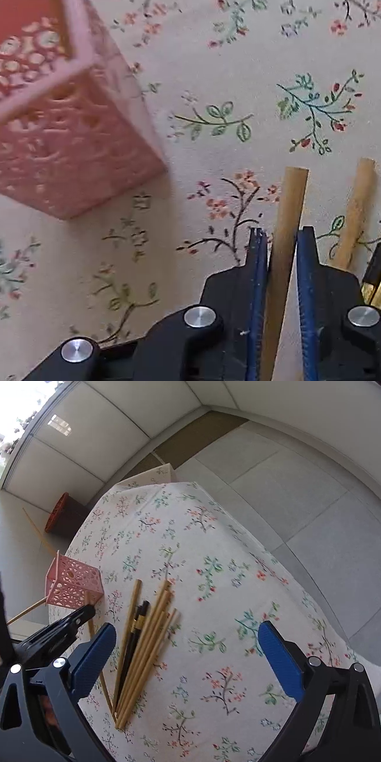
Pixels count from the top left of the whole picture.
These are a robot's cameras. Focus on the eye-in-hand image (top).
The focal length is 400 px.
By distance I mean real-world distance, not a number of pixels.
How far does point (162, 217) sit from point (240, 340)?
0.12 metres

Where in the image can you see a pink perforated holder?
(41, 104)

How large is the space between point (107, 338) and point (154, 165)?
0.09 meters

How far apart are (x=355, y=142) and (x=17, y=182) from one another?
159 mm

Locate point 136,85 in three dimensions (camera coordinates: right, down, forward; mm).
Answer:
(-32, -57, 215)

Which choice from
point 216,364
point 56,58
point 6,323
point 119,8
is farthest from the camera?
point 119,8

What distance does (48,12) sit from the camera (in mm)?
156

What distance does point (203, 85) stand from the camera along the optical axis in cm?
21.2

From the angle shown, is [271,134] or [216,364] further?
[271,134]

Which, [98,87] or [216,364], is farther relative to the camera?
[98,87]

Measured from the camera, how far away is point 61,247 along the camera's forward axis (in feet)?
0.67

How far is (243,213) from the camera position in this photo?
0.616 ft

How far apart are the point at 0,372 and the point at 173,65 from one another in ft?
0.68

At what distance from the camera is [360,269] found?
6.59 inches

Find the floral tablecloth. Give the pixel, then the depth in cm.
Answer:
(324, 33), 20.5 cm

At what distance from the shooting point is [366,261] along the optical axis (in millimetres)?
168

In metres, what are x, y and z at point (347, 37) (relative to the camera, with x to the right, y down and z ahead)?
(0.088, -0.088, 0.201)

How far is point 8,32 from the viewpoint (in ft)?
0.52

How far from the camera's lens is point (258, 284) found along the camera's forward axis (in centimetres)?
9.4
